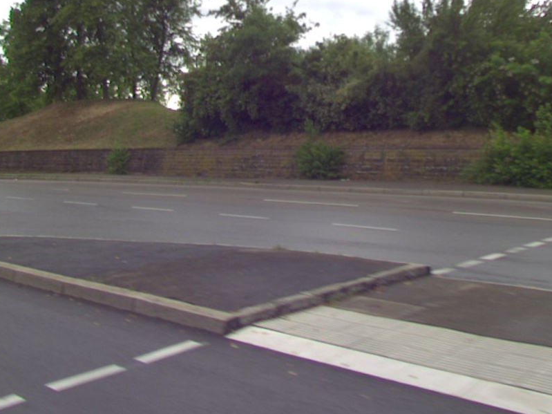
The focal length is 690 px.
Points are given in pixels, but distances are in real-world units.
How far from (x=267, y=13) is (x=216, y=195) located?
38.9 feet

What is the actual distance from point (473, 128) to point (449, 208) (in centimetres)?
890

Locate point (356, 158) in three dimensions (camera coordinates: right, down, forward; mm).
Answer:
(2876, -1680, 24468)

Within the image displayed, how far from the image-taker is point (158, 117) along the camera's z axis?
36.4 meters

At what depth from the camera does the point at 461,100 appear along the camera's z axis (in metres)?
23.3

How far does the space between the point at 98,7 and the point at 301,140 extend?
74.7 feet

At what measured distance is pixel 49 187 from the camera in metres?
24.4

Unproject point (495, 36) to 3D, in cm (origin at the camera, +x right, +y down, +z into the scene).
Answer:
(708, -533, 2188)

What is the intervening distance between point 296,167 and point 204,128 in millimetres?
6185

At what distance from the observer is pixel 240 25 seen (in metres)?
30.6

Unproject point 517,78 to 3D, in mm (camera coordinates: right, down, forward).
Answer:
(7588, -3915, 21423)

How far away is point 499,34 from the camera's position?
21.8 m

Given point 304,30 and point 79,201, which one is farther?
point 304,30

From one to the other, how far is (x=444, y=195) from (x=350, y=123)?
28.9 ft

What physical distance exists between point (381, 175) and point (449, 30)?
5239 mm

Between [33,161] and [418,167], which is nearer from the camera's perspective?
[418,167]

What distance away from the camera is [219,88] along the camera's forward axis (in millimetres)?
29330

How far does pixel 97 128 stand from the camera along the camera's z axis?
130 feet

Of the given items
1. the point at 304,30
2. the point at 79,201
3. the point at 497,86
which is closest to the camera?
the point at 79,201

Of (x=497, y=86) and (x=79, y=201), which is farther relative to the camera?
(x=497, y=86)

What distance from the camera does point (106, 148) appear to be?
33714mm

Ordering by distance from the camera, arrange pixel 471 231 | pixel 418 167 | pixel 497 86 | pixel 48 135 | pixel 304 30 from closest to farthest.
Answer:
pixel 471 231, pixel 497 86, pixel 418 167, pixel 304 30, pixel 48 135

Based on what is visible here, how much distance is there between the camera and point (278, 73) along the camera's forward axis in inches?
1076
